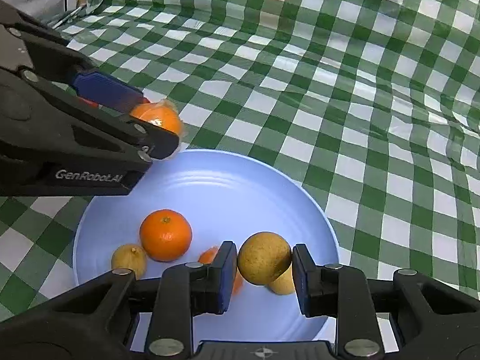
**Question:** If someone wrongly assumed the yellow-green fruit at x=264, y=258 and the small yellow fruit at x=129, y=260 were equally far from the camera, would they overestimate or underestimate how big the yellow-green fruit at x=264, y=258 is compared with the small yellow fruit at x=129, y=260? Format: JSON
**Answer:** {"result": "overestimate"}

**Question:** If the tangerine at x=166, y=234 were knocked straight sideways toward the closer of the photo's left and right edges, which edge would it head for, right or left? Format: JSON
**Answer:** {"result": "left"}

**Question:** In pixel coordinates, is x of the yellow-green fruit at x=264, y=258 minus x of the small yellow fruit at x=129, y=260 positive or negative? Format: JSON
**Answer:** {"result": "positive"}

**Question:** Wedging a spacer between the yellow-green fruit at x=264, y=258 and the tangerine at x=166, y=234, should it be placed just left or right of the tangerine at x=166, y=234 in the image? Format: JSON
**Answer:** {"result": "right"}

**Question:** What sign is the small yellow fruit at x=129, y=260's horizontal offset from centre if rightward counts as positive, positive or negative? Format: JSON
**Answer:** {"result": "negative"}

